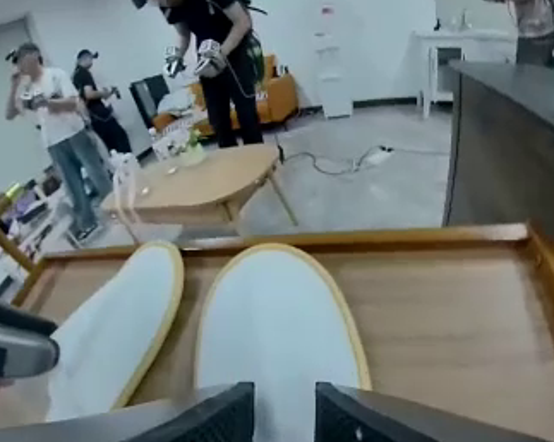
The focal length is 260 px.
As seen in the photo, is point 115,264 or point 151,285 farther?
point 115,264

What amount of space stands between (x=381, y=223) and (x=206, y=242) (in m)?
1.115

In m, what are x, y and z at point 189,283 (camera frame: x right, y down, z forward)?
(-0.079, 0.055, 0.221)

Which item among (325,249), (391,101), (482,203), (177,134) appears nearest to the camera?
(325,249)

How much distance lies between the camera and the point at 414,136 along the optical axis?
1.900 meters

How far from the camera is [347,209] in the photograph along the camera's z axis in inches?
53.54

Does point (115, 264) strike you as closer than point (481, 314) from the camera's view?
No

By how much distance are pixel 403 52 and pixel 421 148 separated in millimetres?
1330

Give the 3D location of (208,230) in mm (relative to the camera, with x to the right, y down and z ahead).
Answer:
(-423, 53, 1583)

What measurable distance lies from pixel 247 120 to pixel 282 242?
64.46 inches

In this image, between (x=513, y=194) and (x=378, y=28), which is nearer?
(x=513, y=194)

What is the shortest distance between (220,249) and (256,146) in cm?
100.5

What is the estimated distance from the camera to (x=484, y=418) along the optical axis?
81 mm

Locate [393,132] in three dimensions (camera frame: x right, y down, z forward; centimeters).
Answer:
(95.8, -75.6, 204.3)

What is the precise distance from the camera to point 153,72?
3283mm

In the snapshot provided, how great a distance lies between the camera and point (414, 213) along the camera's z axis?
1201 millimetres

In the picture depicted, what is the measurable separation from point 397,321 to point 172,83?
13.374ft

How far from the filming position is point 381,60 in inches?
94.89

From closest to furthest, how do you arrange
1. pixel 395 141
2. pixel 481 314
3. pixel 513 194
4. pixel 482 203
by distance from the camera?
pixel 481 314, pixel 513 194, pixel 482 203, pixel 395 141

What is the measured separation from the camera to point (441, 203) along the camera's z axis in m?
1.208

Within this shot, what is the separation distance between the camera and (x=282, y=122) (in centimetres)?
288.7

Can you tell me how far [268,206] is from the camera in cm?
159.0

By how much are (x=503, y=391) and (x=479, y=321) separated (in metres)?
0.043
